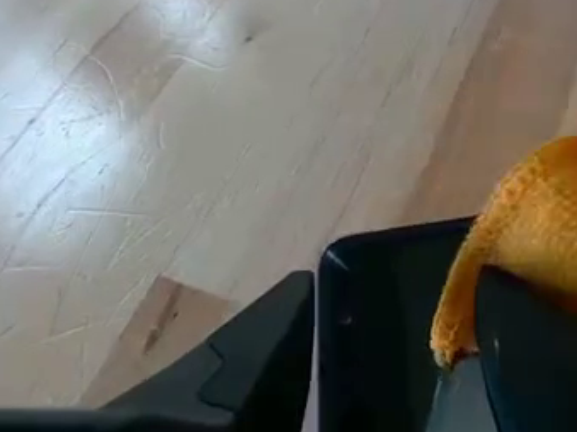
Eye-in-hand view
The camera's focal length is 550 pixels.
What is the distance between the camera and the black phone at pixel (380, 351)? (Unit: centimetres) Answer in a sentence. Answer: From the lens, the black phone at pixel (380, 351) is about 11.2 cm away.
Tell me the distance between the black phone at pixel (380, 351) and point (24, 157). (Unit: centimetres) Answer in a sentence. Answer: The black phone at pixel (380, 351) and point (24, 157) sit about 13.6 cm from each other.
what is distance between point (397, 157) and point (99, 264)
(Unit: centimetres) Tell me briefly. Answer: The distance separating point (397, 157) and point (99, 264) is roughly 8.3 cm.
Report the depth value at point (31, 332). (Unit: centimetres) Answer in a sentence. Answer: The distance between the camera and point (31, 332) comes out to 14.7 cm.
